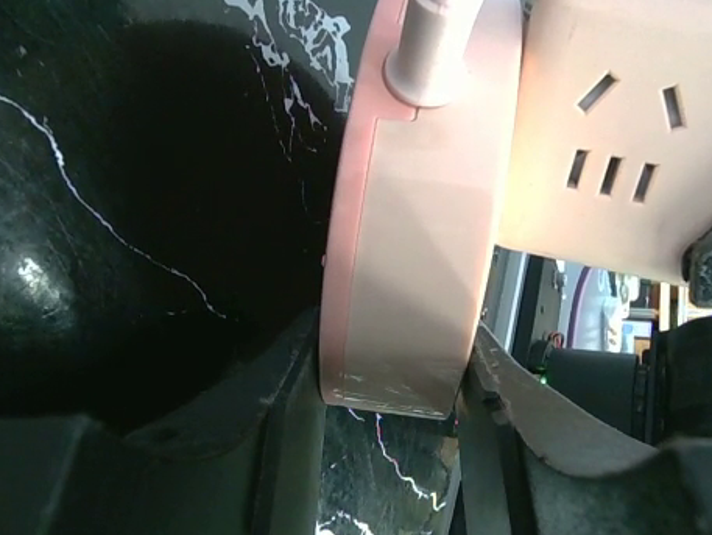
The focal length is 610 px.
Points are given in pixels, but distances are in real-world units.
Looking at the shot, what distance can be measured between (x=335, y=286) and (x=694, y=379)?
0.844 feet

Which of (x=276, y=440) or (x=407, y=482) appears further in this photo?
(x=407, y=482)

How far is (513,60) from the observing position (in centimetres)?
10.3

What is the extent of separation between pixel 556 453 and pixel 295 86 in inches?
4.83

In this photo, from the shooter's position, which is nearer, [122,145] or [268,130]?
[122,145]

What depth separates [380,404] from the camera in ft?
0.430

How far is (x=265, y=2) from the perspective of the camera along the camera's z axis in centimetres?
14.8

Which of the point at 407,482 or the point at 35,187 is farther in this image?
the point at 407,482

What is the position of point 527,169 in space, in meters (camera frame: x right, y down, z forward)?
(0.033, -0.019, 0.114)

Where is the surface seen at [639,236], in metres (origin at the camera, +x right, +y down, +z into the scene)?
(0.056, -0.006, 0.115)

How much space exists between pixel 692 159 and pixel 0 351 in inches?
4.73

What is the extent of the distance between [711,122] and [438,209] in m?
0.051

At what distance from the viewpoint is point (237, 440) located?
7.0 cm

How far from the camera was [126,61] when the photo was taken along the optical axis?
11.4 centimetres

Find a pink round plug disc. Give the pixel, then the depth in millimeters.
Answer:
(412, 205), 102 millimeters

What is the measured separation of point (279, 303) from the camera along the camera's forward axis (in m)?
0.157

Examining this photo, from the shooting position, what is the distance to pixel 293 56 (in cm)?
15.9

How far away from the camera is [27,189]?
0.099 m
